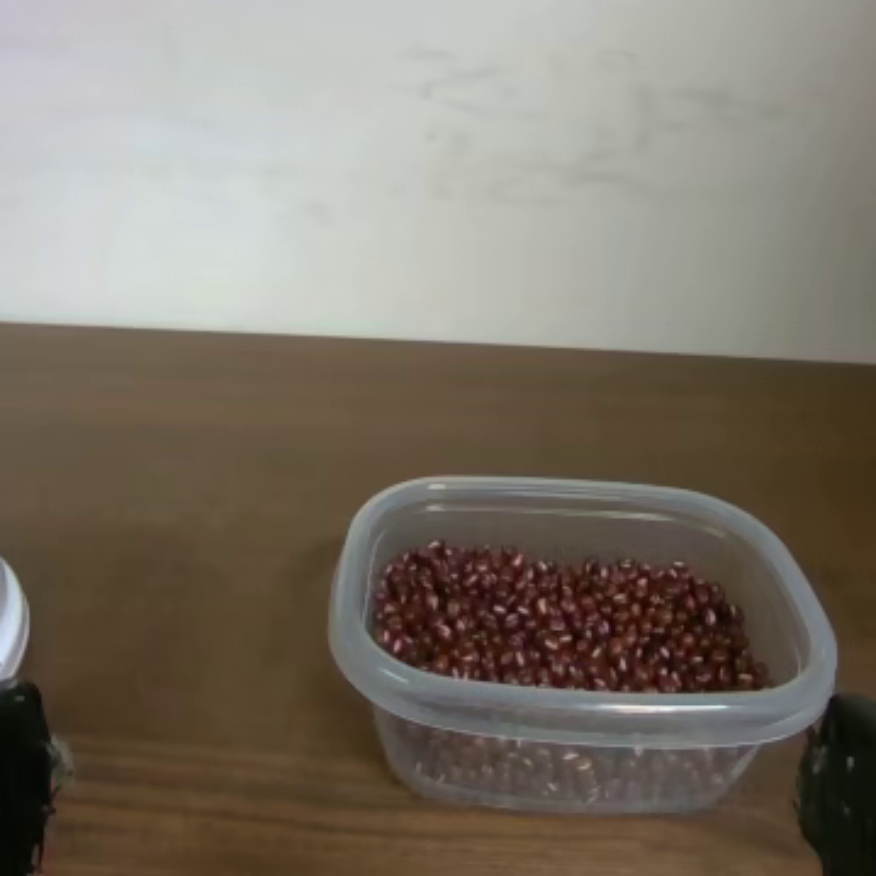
the bowl at pixel (538, 750) offset from gripper (L/R) (cm; count right as positive) = 3.0
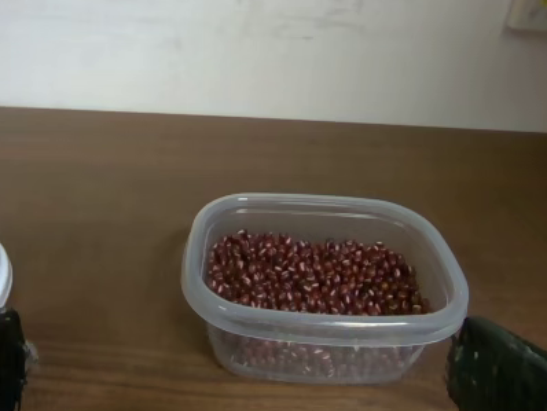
the bowl at pixel (270, 344) offset from gripper (L/R) (cm; count right as positive) = 1.4
